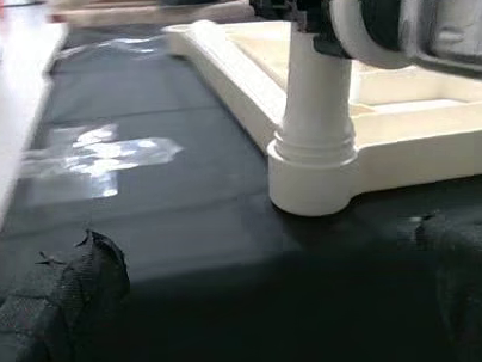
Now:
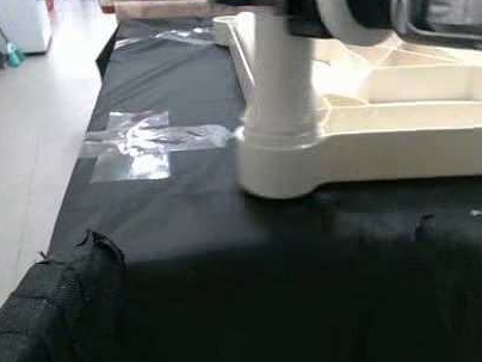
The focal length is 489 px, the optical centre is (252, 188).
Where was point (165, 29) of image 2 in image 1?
[110, 37]
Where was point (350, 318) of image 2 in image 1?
[298, 332]
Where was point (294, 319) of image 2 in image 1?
[241, 337]
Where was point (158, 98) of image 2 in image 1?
[103, 112]
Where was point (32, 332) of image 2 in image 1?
on the gripper
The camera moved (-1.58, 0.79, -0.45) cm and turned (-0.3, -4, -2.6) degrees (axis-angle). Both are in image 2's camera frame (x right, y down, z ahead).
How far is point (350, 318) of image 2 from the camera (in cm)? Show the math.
In image 1: (298, 332)
Lens distortion: small
Without the rotation = (298, 332) rotated by (0.3, 4, 2.6) degrees = (326, 333)
Disparity in x = 326 - 350 = -24 px
Pixels from centre = 326 - 252 = 74 px
Depth = (focal length * move right - pixels from centre * move ahead) / disparity = (489 * (-1.58) - 74 * (-0.45)) / (-24) = (-772.62 - (-33.3)) / (-24) = -739.32 / (-24) = 30.8 cm
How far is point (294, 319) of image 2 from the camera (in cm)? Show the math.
In image 1: (241, 337)
Lens distortion: small
Without the rotation = (241, 337) rotated by (0.3, 4, 2.6) degrees = (268, 334)
Disparity in x = 268 - 294 = -26 px
Pixels from centre = 268 - 252 = 16 px
Depth = (focal length * move right - pixels from centre * move ahead) / disparity = (489 * (-1.58) - 16 * (-0.45)) / (-26) = (-772.62 - (-7.2)) / (-26) = -765.42 / (-26) = 29.4 cm
